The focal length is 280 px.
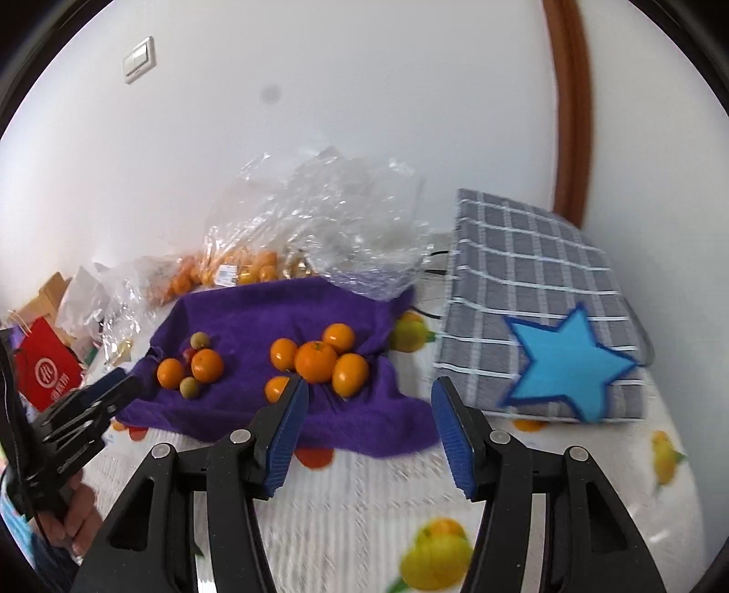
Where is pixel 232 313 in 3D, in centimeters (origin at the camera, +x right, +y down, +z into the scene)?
(-20.6, 0.3, 38.6)

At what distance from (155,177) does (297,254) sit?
39.4cm

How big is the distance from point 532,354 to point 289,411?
24.7 cm

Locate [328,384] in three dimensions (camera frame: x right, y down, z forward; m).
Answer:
(-0.041, 0.073, 0.274)

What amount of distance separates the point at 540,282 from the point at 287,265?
362mm

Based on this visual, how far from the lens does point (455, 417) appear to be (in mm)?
86

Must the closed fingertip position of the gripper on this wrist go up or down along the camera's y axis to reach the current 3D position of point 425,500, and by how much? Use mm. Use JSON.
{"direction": "down", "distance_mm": 112}

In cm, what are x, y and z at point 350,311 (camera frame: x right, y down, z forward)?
(-2.4, 0.0, 35.2)

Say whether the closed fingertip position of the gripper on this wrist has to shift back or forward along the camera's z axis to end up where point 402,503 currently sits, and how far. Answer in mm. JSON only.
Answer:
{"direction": "forward", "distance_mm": 54}

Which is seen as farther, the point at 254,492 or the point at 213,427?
the point at 213,427

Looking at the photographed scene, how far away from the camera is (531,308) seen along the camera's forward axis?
11.23 inches

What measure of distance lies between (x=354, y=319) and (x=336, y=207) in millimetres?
161

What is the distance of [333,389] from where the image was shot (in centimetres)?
27.0

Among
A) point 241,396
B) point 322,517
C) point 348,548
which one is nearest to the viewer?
point 348,548

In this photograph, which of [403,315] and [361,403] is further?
[403,315]

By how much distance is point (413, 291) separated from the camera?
349mm

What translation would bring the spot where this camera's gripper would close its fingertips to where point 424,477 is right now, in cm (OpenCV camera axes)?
(4.4, 9.9, 6.8)

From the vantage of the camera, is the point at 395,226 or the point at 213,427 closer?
the point at 213,427

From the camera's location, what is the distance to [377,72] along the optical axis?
1.102ft

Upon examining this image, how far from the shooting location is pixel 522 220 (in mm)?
348

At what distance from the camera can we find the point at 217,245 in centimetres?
45.4

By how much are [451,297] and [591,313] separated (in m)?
0.178

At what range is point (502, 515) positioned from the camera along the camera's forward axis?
45 mm

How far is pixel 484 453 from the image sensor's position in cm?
6.8

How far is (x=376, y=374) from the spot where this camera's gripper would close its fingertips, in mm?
144

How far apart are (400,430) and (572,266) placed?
0.302 m

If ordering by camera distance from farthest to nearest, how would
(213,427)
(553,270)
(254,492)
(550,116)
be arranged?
(550,116) > (553,270) > (213,427) > (254,492)
